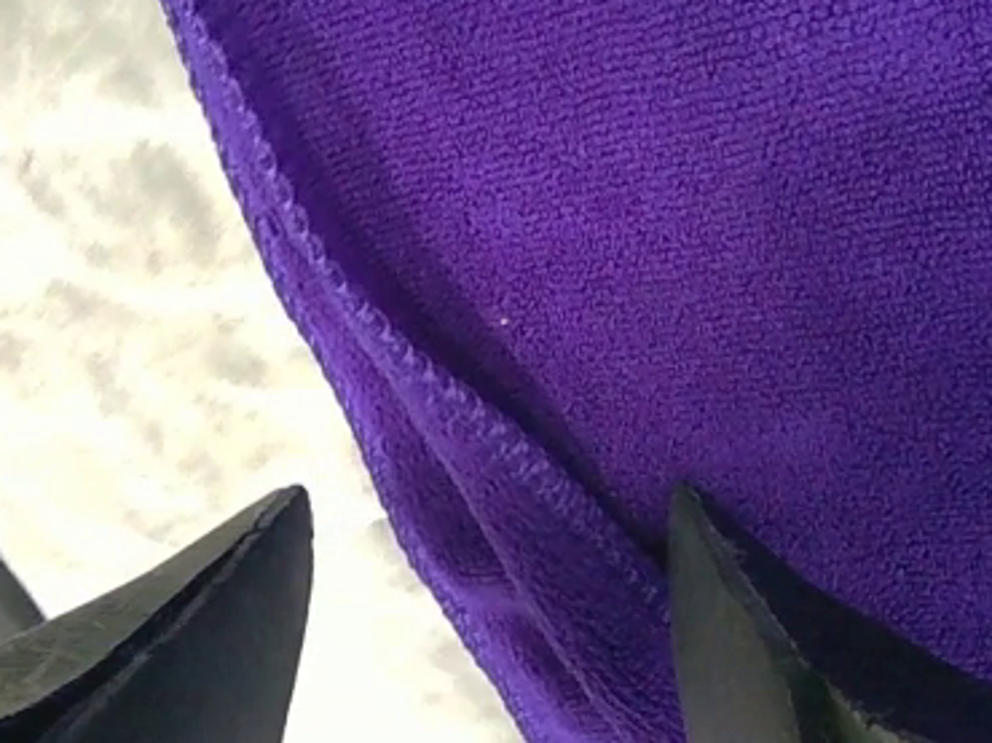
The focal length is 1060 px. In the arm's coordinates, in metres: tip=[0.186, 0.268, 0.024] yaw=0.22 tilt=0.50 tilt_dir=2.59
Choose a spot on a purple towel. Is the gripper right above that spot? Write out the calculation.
Purple towel: at (837, 135)
Where the gripper would land: (485, 514)
Error right in the image ~ 0.041 m
Error up in the image ~ 0.058 m
Image right, in the arm's axes = (cos(yaw), sin(yaw)) = (cos(0.22), sin(0.22)) = (0.976, 0.218)
Image up, in the arm's axes = (-sin(yaw), cos(yaw)) = (-0.218, 0.976)
Move = error right * image right + error up * image up = 0.041 * (0.976, 0.218) + 0.058 * (-0.218, 0.976) = (0.027, 0.066) m
Goal = tip + move = (0.186, 0.268) + (0.027, 0.066) = (0.213, 0.334) m
Length of the move = sqrt(0.027**2 + 0.066**2) = 0.071 m
Lined up (within 0.02 m)? 0.071 >= 0.02, so no
